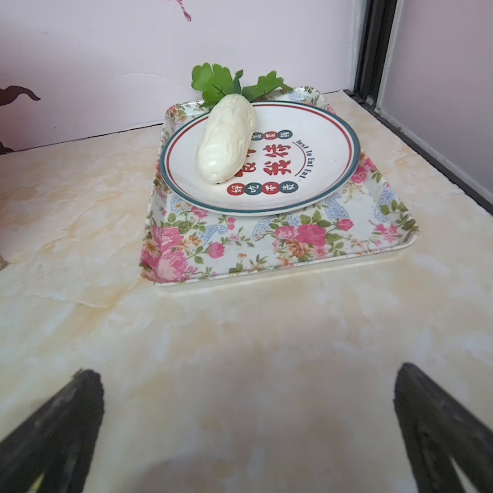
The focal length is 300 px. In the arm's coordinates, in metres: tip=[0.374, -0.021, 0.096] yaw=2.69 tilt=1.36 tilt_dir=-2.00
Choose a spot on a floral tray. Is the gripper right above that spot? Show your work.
Floral tray: at (197, 244)
Spot straight below the gripper: (266, 473)
Error right in the image ≈ -0.054 m
Error up in the image ≈ 0.147 m
Image right, in the arm's axes = (cos(yaw), sin(yaw)) = (cos(2.69), sin(2.69)) = (-0.900, 0.436)
Image up, in the arm's axes = (-sin(yaw), cos(yaw)) = (-0.436, -0.900)
Move = error right * image right + error up * image up = -0.054 * (-0.900, 0.436) + 0.147 * (-0.436, -0.900) = (-0.015, -0.156) m
Goal = tip + move = (0.374, -0.021) + (-0.015, -0.156) = (0.359, -0.177) m
Distance to move = sqrt((-0.015)^2 + (-0.156)^2) = 0.157 m
Lined up (within 0.02 m)? 0.157 >= 0.02, so no
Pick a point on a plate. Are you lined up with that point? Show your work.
Plate: at (305, 145)
Spot straight below the gripper: (266, 473)
Error right in the image ≈ 0.057 m
Error up in the image ≈ 0.277 m
Image right, in the arm's axes = (cos(yaw), sin(yaw)) = (cos(2.69), sin(2.69)) = (-0.900, 0.436)
Image up, in the arm's axes = (-sin(yaw), cos(yaw)) = (-0.436, -0.900)
Move = error right * image right + error up * image up = 0.057 * (-0.900, 0.436) + 0.277 * (-0.436, -0.900) = (-0.172, -0.224) m
Goal = tip + move = (0.374, -0.021) + (-0.172, -0.224) = (0.202, -0.245) m
Distance to move = sqrt((-0.172)^2 + (-0.224)^2) = 0.282 m
Lined up (within 0.02 m)? 0.282 >= 0.02, so no
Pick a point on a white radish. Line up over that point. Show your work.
White radish: at (230, 125)
Spot straight below the gripper: (266, 473)
Error right in the image ≈ -0.023 m
Error up in the image ≈ 0.241 m
Image right, in the arm's axes = (cos(yaw), sin(yaw)) = (cos(2.69), sin(2.69)) = (-0.900, 0.436)
Image up, in the arm's axes = (-sin(yaw), cos(yaw)) = (-0.436, -0.900)
Move = error right * image right + error up * image up = -0.023 * (-0.900, 0.436) + 0.241 * (-0.436, -0.900) = (-0.084, -0.227) m
Goal = tip + move = (0.374, -0.021) + (-0.084, -0.227) = (0.290, -0.248) m
Distance to move = sqrt((-0.084)^2 + (-0.227)^2) = 0.242 m
Already lined up (within 0.02 m)? 0.242 >= 0.02, so no
